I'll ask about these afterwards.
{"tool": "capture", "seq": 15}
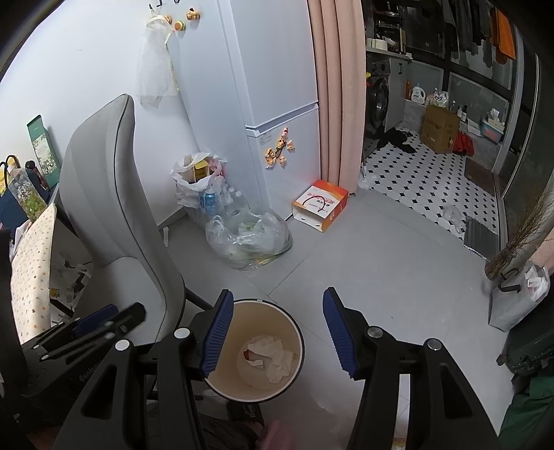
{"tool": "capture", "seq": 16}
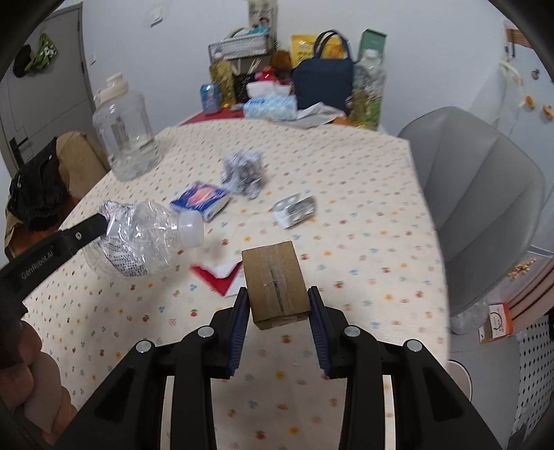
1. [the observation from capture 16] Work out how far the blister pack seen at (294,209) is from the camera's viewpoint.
23.0 cm.
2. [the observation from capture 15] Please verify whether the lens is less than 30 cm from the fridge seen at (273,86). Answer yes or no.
No.
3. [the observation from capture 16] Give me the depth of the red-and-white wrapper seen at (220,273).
20.9 cm.
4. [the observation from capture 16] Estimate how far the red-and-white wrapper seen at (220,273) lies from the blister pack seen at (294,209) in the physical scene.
10.4 cm.
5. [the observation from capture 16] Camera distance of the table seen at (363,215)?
26.0 cm.
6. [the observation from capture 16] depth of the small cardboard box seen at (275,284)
11.4 cm.
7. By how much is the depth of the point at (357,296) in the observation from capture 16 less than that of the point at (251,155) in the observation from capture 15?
64.9 cm.
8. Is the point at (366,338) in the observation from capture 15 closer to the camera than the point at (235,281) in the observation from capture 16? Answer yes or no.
Yes.
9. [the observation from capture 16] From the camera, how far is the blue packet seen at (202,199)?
25.9 cm.
